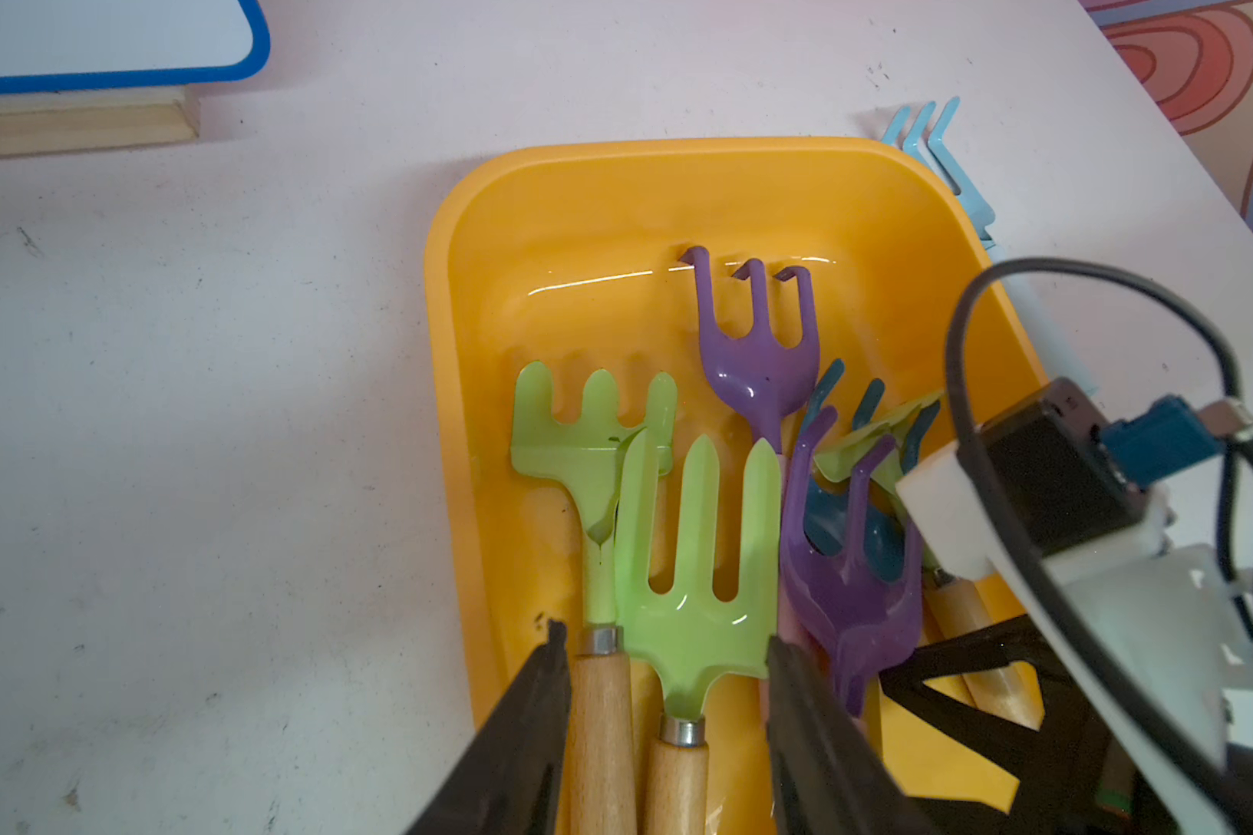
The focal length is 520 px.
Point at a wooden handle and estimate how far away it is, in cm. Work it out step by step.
Position in the image: (679, 765)
Edge pixels: (647, 794), (705, 799)
Apparent size = sqrt((705 - 647)^2 + (799 - 794)^2) = 58 px
True size ≈ 2.1 cm
Depth = focal length * true size / apparent size = 520 * 2.1 / 58 = 18.8 cm
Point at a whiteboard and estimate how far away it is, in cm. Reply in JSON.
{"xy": [90, 33], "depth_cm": 18.2}
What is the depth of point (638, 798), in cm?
19.7
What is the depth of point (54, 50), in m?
0.182
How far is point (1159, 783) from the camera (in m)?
0.104
